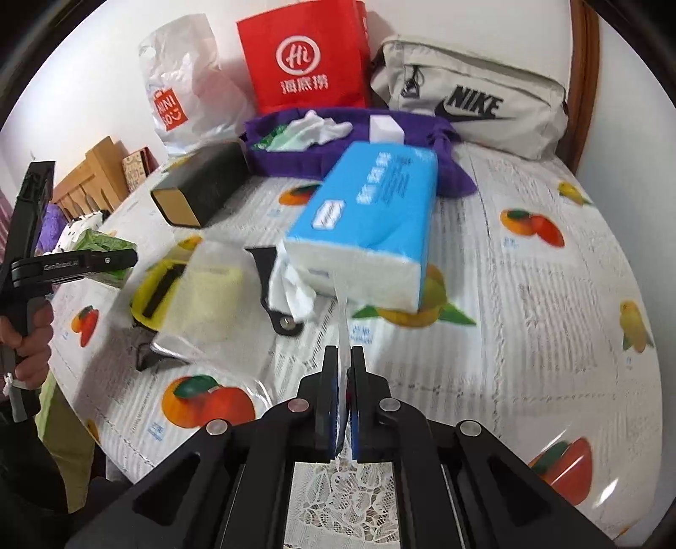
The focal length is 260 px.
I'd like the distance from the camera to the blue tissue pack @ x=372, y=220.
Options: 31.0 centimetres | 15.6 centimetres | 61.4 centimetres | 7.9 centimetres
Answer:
15.6 centimetres
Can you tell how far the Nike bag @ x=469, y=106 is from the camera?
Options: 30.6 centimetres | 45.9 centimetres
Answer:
30.6 centimetres
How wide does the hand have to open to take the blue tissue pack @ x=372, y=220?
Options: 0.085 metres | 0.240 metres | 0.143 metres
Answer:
0.085 metres
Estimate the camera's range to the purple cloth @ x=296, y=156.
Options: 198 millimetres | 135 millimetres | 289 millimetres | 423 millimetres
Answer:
289 millimetres
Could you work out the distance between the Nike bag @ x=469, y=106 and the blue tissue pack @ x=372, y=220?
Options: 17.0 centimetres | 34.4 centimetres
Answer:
34.4 centimetres
